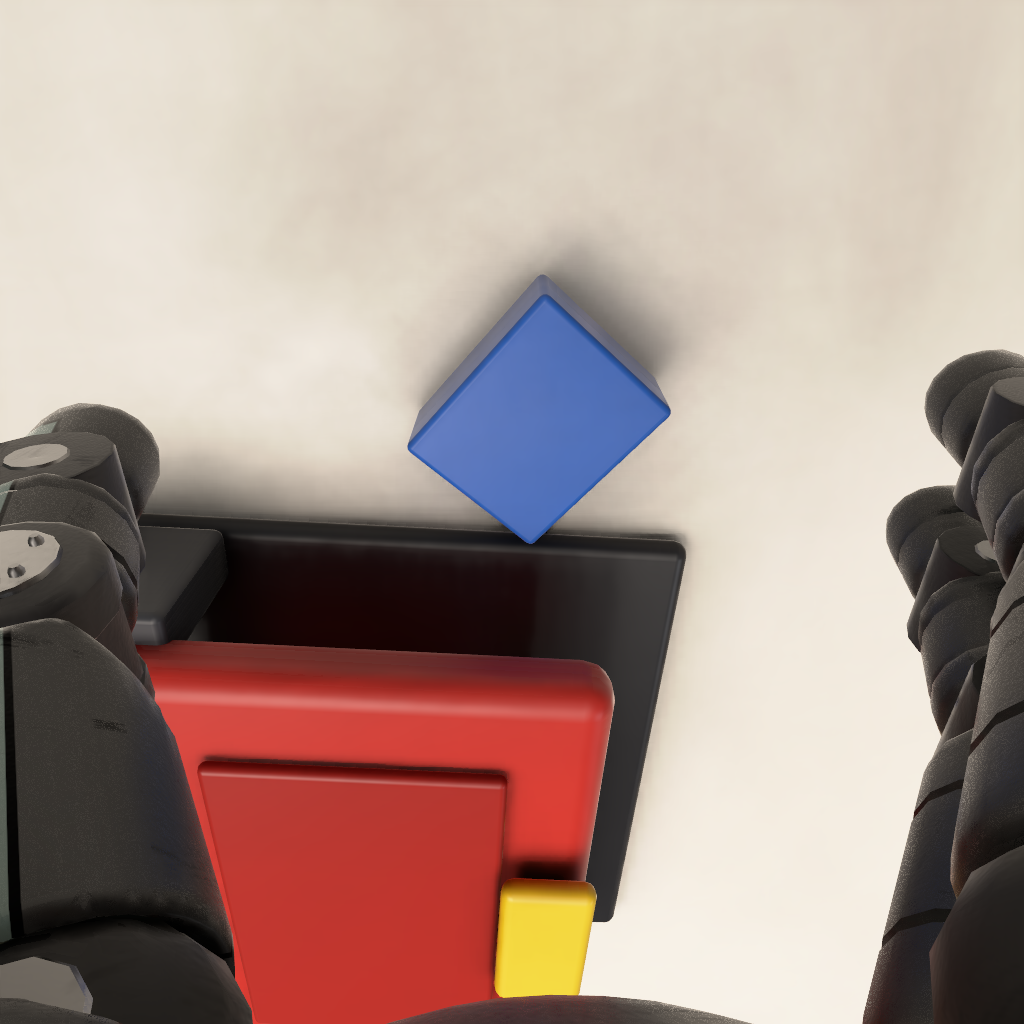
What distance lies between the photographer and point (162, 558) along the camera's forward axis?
0.738 feet

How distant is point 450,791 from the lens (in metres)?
0.206

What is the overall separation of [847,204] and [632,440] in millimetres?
89

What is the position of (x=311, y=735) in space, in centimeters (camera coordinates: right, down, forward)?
(-5.7, 6.4, 20.3)

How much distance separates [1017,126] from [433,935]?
11.76 inches

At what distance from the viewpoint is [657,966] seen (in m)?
0.387

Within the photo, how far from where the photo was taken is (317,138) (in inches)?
7.65

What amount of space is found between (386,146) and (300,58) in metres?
0.029

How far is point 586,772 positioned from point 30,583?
0.534 ft

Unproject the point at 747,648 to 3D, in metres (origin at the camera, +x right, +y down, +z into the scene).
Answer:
(0.092, 0.053, 0.279)

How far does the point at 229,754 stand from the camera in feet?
0.680

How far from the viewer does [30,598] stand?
0.275 ft

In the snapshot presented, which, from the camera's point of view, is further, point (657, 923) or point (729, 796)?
point (657, 923)

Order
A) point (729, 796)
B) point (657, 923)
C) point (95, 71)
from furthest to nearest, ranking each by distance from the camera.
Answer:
point (657, 923)
point (729, 796)
point (95, 71)

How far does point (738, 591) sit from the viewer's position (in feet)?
0.871

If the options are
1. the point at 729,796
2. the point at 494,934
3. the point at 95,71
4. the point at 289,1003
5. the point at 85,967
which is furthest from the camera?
the point at 729,796

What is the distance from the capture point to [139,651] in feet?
0.662

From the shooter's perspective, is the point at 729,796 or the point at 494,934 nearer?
the point at 494,934

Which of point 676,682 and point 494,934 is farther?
point 676,682

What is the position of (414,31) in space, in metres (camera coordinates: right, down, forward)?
(-0.025, -0.123, 0.182)

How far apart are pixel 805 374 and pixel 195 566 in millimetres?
201

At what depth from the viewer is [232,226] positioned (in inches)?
8.10

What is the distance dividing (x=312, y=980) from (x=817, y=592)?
231 millimetres
